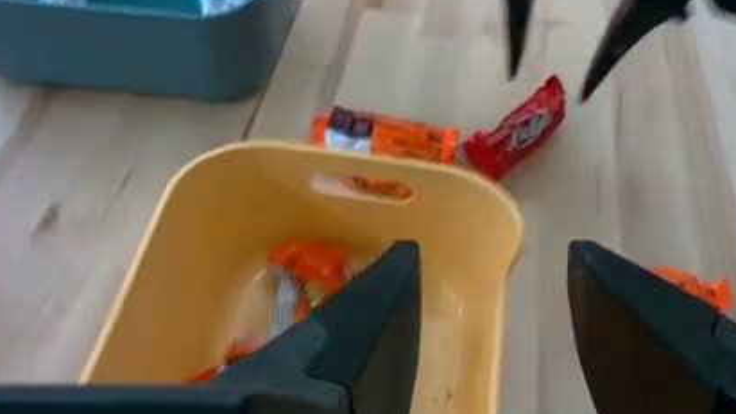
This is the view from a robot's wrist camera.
In a 1x2 grid whose cells are indexed by decreasing x, which cell contains the yellow basket at (249, 199), column 0 or column 1? Answer: Column 1.
Would shoving the red candy at (500, 147) rightward bring it closer to the middle of the picture? Answer: No.
